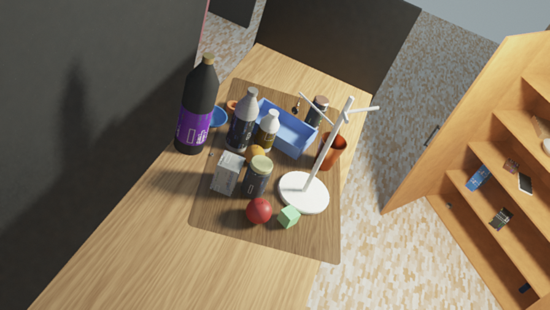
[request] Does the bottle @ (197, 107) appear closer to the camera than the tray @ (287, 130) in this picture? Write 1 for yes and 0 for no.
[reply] 1
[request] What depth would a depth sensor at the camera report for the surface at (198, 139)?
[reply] Depth: 127 cm.
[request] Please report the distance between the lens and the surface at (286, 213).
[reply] It's roughly 121 cm from the lens.
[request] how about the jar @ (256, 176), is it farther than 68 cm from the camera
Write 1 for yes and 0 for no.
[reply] 1
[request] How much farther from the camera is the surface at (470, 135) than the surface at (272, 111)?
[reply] The surface at (470, 135) sits 124 cm further back.
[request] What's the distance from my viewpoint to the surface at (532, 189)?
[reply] Depth: 247 cm.
